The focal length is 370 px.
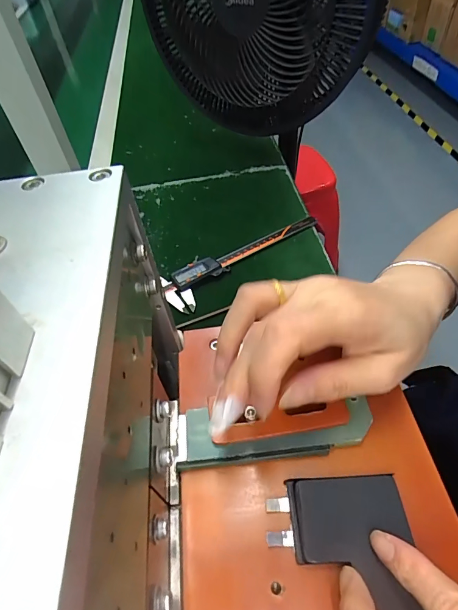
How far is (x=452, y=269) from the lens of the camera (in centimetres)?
31.7

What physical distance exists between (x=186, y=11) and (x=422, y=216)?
206.4cm

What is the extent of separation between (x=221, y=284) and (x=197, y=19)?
40.7 cm

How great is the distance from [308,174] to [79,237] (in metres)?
1.073

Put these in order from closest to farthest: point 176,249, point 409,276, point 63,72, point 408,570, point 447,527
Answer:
point 408,570, point 447,527, point 409,276, point 176,249, point 63,72

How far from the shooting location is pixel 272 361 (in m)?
0.158

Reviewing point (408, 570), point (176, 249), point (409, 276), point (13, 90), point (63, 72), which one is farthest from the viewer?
point (63, 72)

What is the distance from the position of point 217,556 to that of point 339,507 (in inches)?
2.62

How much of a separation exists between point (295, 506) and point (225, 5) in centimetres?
53.3

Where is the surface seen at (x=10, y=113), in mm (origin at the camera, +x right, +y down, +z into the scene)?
(-232, -203, 389)

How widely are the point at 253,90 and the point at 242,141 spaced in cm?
8.5

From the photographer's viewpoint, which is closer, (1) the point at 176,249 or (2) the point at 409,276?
(2) the point at 409,276

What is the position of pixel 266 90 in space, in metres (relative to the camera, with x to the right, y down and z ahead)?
(0.052, -0.300, 0.512)

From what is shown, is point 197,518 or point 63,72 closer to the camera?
point 197,518

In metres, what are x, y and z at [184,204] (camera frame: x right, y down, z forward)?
(-0.067, -0.150, 0.548)

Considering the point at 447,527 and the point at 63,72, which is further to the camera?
the point at 63,72

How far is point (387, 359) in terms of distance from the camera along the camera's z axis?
18.5 centimetres

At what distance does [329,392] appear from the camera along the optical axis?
177mm

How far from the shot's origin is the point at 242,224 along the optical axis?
0.519 meters

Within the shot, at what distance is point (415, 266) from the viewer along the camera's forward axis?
263 mm

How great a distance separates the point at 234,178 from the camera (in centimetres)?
58.0

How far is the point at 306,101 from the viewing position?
500 millimetres

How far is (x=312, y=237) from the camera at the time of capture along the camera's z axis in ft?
1.598
